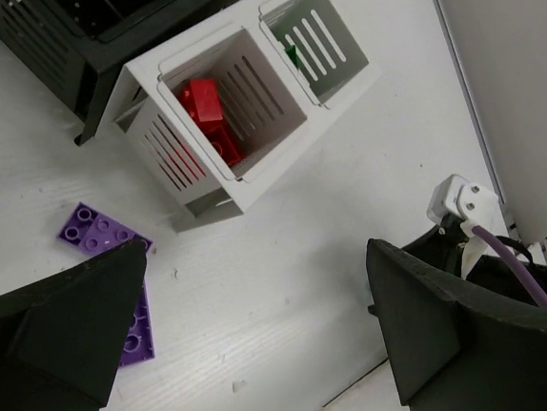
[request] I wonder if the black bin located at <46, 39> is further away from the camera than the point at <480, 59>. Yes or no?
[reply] No
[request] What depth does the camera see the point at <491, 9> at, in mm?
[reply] 639 mm
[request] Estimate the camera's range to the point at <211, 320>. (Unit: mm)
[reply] 335 mm
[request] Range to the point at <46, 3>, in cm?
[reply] 18.3 cm
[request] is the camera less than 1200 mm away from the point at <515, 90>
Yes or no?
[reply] Yes
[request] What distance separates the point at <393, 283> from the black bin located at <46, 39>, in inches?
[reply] 9.2 in
